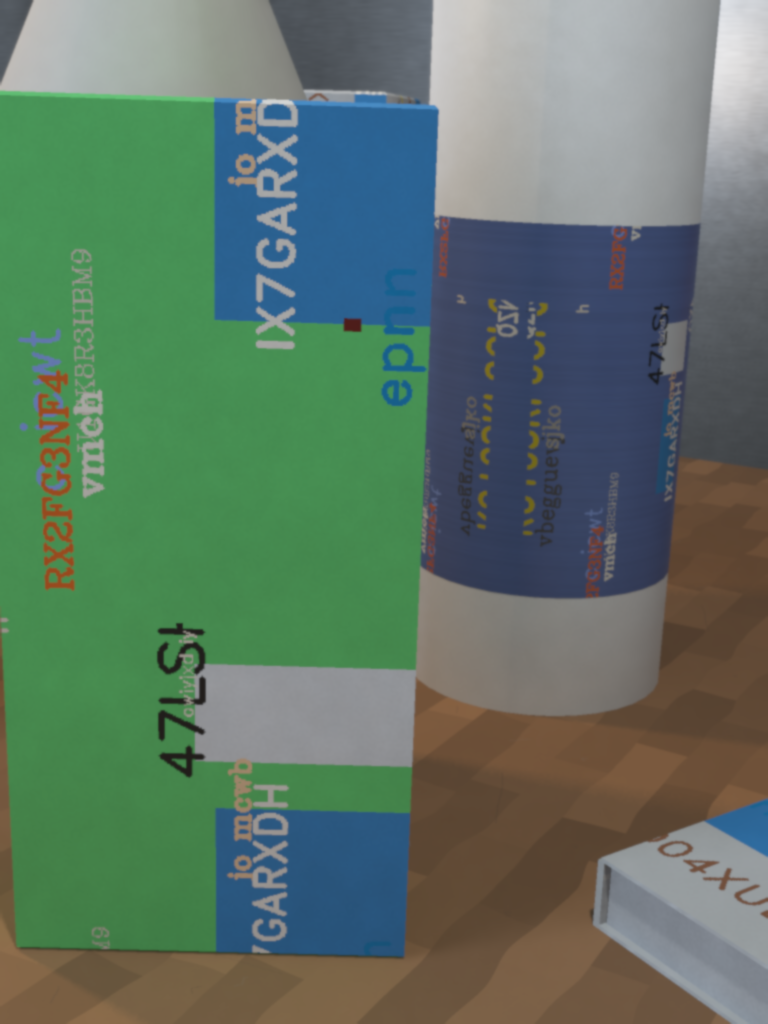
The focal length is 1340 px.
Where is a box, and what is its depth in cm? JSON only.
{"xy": [212, 516], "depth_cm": 27.4}
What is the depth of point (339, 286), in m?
0.262
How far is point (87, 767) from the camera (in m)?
0.289
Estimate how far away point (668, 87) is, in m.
0.388
